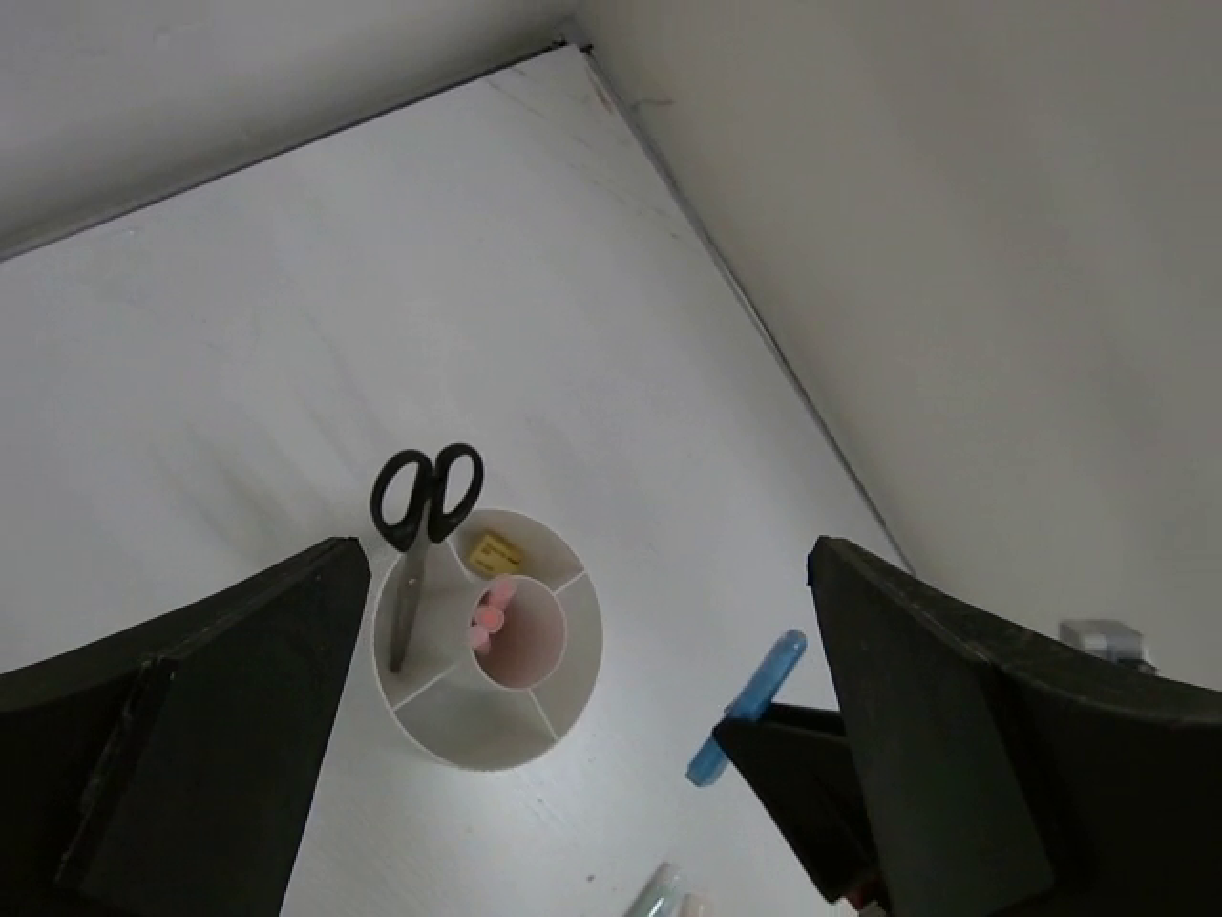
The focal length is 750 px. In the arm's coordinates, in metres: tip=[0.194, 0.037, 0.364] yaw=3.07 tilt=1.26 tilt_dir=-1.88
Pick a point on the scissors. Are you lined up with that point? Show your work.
Scissors: pixel (426, 524)
Going straight down, the gripper lands at: (235, 642)
Gap right in the image ≈ 0.069 m
Gap up in the image ≈ 0.060 m
Image right, in the arm's axes = (cos(yaw), sin(yaw)) = (cos(3.07), sin(3.07)) = (-0.997, 0.072)
Image up, in the arm's axes = (-sin(yaw), cos(yaw)) = (-0.072, -0.997)
Move = gap right · image right + gap up · image up = 0.069 · (-0.997, 0.072) + 0.060 · (-0.072, -0.997) = (-0.073, -0.055) m
Target = tip + move = (0.194, 0.037) + (-0.073, -0.055) = (0.121, -0.018) m
Length of the move = √((-0.073)² + (-0.055)²) = 0.091 m
Lined up (within 0.02 m)? 0.091 ≥ 0.02, so no
